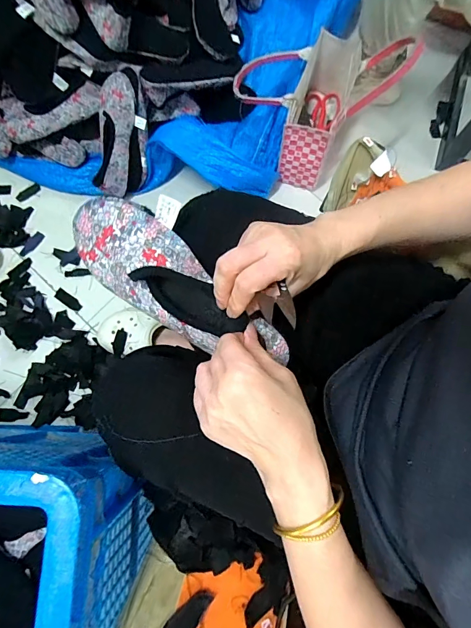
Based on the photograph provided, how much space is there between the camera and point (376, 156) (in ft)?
1.563

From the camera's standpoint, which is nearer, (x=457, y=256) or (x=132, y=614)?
(x=132, y=614)

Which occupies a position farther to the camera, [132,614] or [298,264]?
[132,614]

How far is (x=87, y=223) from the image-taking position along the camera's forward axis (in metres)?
0.347

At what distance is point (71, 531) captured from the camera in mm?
264

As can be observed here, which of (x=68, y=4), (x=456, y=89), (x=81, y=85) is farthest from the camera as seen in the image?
(x=456, y=89)

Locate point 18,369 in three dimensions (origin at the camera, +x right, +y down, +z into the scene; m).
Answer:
(-0.487, 0.124, 0.830)

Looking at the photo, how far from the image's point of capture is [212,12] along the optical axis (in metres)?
1.019

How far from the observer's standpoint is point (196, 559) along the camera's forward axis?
0.396m

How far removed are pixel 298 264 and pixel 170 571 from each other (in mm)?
345

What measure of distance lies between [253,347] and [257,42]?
3.717 feet

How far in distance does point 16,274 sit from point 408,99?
112.5 cm

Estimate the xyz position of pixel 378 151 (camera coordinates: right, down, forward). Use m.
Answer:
(0.183, -0.209, 0.473)

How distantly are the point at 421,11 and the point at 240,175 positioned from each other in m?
0.453

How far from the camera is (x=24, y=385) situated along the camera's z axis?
823mm

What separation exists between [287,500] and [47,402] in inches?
28.31

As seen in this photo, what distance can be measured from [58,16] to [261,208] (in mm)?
715

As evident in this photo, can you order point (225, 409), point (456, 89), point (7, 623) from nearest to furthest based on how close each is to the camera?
point (225, 409)
point (7, 623)
point (456, 89)

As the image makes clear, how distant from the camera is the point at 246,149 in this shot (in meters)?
0.946

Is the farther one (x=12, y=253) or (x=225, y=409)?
(x=12, y=253)

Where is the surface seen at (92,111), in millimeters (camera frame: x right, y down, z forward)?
(-334, -472, 861)

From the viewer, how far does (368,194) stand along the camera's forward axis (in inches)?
19.84

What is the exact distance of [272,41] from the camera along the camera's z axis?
109.8 cm
